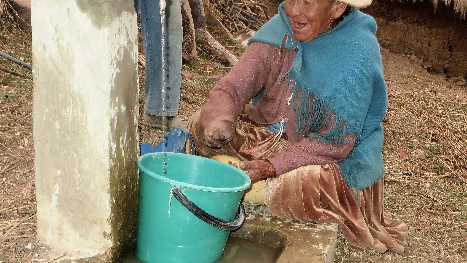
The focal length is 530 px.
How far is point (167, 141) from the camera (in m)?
2.73
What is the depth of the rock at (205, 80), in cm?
559.8
